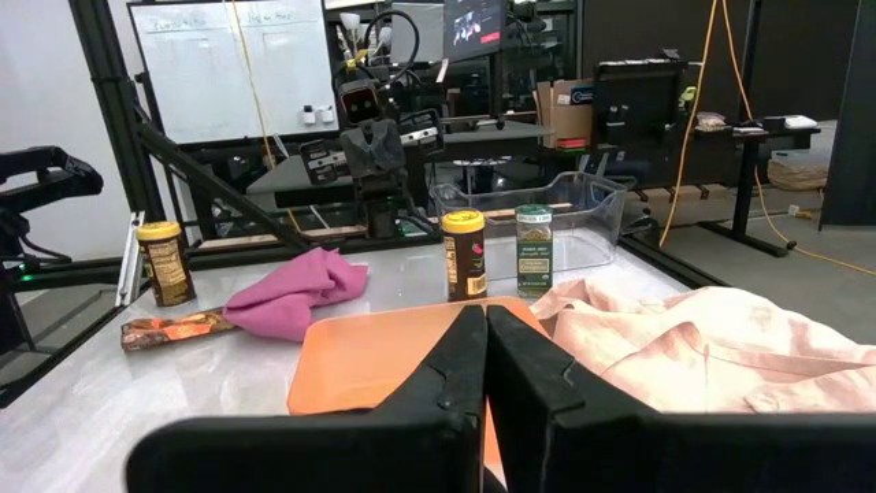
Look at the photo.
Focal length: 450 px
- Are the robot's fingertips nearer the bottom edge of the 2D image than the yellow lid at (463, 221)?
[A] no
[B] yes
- B
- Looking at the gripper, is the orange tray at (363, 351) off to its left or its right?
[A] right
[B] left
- B
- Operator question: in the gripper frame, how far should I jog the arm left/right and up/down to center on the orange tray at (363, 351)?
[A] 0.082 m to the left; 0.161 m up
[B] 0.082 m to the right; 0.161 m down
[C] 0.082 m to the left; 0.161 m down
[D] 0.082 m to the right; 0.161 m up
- C
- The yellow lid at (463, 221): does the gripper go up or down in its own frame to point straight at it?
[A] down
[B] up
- A
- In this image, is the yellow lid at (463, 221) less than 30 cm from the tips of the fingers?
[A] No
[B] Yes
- A
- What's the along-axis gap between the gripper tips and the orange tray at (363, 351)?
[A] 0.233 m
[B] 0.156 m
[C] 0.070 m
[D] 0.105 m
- A
